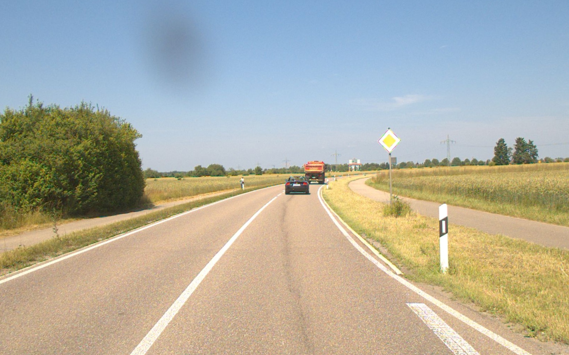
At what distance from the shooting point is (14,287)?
27.7 ft

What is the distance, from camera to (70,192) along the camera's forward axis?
30156mm

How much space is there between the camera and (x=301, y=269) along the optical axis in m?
9.91

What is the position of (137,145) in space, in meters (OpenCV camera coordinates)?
(-9.37, -1.94, 38.71)

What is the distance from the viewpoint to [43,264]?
1055cm

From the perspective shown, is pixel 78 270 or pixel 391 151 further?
pixel 391 151

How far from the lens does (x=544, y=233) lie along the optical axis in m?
15.3

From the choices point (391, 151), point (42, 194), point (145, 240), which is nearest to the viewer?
point (145, 240)

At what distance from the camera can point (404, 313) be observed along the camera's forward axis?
683cm

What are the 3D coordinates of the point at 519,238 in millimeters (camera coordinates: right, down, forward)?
(5118, 1277, 13166)

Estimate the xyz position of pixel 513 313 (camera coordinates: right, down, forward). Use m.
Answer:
(2.52, 1.43, 6.68)

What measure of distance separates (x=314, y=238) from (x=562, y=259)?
578 centimetres

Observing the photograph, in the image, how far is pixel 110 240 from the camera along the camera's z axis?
1446 centimetres

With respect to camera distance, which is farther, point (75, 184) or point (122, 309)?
point (75, 184)

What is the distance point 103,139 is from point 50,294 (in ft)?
88.6

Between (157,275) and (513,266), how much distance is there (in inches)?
243

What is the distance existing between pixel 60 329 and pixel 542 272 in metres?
7.63

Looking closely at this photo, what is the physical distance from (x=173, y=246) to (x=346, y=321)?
730cm

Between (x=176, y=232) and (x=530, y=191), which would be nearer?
(x=176, y=232)

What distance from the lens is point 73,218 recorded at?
99.5 feet

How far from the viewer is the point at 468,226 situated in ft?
54.5

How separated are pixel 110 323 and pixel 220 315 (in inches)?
46.4

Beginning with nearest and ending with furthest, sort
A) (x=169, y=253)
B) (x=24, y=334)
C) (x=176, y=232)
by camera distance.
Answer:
(x=24, y=334) < (x=169, y=253) < (x=176, y=232)
